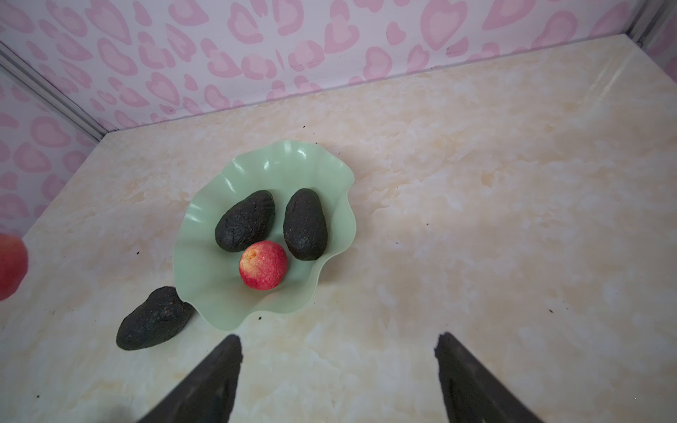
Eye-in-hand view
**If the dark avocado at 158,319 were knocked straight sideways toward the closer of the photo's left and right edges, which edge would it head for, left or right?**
left

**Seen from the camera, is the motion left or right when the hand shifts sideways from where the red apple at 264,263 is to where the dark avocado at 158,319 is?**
left

